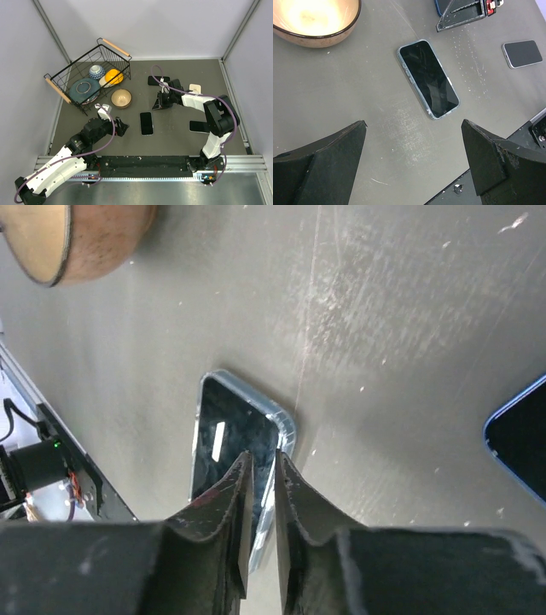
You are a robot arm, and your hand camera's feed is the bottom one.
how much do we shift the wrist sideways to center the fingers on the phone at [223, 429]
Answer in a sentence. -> The lateral shift required before the jaws line up with the phone at [223, 429] is 27 mm to the left.
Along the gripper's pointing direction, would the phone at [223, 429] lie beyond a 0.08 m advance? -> No
